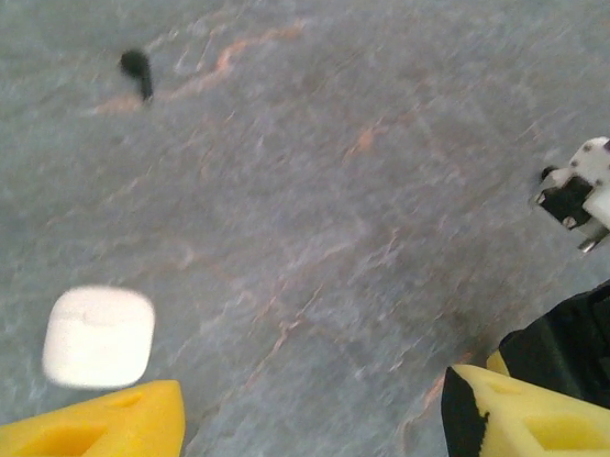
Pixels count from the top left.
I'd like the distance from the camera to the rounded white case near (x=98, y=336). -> 19.3 cm
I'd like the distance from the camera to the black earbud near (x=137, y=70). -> 26.2 cm
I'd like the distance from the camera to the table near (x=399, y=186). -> 31.7 cm
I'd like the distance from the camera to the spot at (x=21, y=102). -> 23.4 cm
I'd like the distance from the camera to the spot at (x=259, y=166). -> 27.8 cm
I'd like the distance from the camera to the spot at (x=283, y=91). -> 30.5 cm
